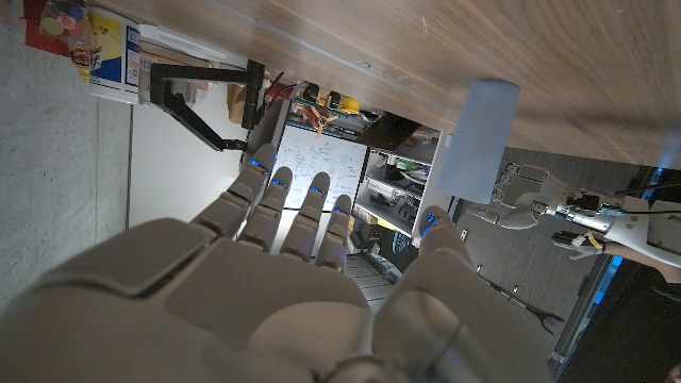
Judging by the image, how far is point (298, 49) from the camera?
422 millimetres

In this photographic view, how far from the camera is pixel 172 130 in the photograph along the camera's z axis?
1994mm

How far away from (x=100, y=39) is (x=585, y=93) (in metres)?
1.04

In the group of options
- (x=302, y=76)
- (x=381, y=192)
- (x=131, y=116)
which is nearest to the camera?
(x=302, y=76)

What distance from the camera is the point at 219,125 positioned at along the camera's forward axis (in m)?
2.10

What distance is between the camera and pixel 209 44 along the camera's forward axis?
53.8 cm

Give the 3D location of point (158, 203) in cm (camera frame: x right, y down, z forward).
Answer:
(-155.1, 5.2, 205.8)

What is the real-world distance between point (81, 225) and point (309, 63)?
1.36 m

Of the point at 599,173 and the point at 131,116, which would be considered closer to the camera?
the point at 599,173

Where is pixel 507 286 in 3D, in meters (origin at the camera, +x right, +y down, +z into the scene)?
(1.430, 0.691, 1.970)

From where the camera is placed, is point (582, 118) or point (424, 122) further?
point (424, 122)

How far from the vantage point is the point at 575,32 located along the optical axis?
0.21m

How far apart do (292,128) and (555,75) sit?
2066mm

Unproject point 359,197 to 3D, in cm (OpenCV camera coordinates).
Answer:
(27.7, 0.1, 280.2)

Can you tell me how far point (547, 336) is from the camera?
170.1 centimetres

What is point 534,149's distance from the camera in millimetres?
835

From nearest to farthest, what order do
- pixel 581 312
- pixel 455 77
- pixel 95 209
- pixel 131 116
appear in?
pixel 455 77
pixel 95 209
pixel 581 312
pixel 131 116

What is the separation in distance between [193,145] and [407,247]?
234.2 cm

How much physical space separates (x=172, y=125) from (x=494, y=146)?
2.34 metres

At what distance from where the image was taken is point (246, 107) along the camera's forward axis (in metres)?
0.66

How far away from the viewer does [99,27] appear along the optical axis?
61.8 centimetres

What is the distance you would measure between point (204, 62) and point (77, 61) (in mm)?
334

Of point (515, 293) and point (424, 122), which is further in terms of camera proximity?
point (515, 293)
